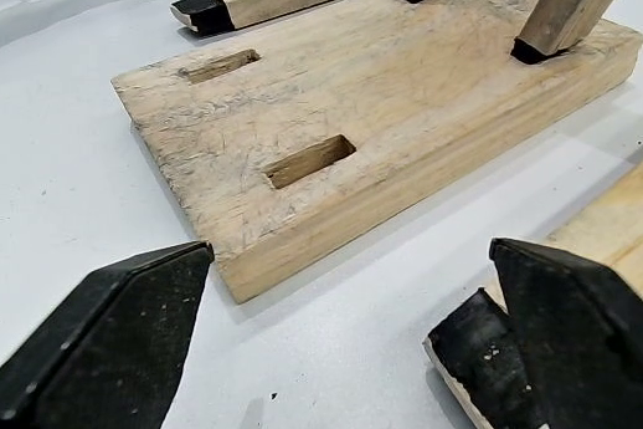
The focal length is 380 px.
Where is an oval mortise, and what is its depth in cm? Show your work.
Pixel: (226, 64)
Endpoints: (186, 76), (259, 55)
Size in the image = √((259 − 186)² + (76 − 55)²) = 76 px
True size ≈ 4.0 cm
Depth = focal length × true size ÷ size in the image = 380 × 4.0 ÷ 76 = 20.0 cm
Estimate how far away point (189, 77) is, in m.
0.197
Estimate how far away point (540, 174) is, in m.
0.173
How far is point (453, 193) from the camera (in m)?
0.170
